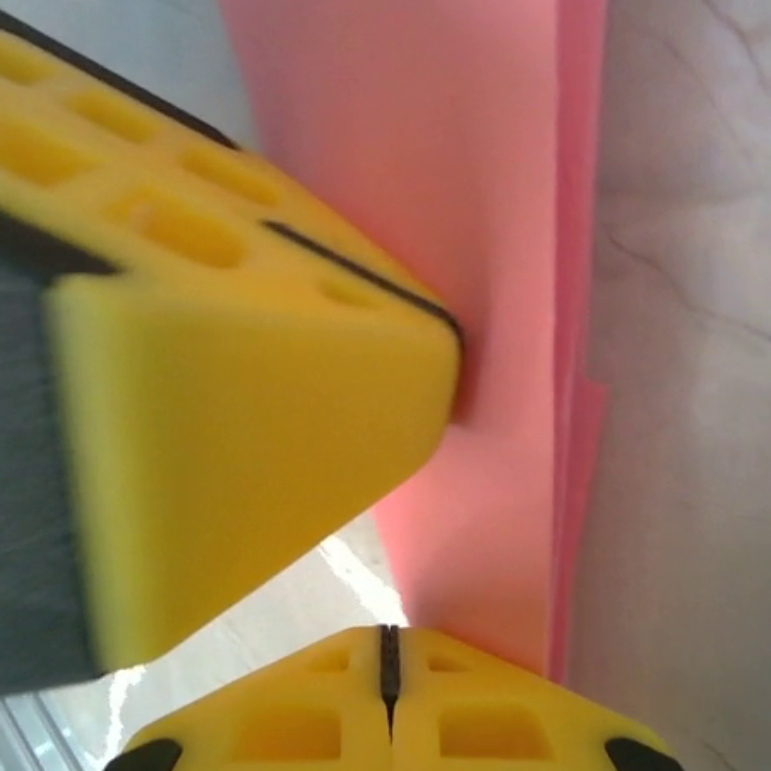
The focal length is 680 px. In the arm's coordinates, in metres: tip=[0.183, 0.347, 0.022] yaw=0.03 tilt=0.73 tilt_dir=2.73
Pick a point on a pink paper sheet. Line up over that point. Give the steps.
Pink paper sheet: pixel (413, 108)
Spot straight below the gripper: (443, 630)
Offset right in the image ≈ 0.001 m
Offset up in the image ≈ 0.073 m
Image right, in the arm's axes = (cos(yaw), sin(yaw)) = (cos(0.03), sin(0.03)) = (1.000, 0.030)
Image up, in the arm's axes = (-sin(yaw), cos(yaw)) = (-0.030, 1.000)
Move = offset right * image right + offset up * image up = 0.001 * (1.000, 0.030) + 0.073 * (-0.030, 1.000) = (-0.001, 0.073) m
New position = tip + move = (0.183, 0.347) + (-0.001, 0.073) = (0.182, 0.420) m
Length of the move = sqrt((-0.001)^2 + 0.073^2) = 0.073 m
Lined up before moving (within 0.02 m)? 0.073 >= 0.02, so no
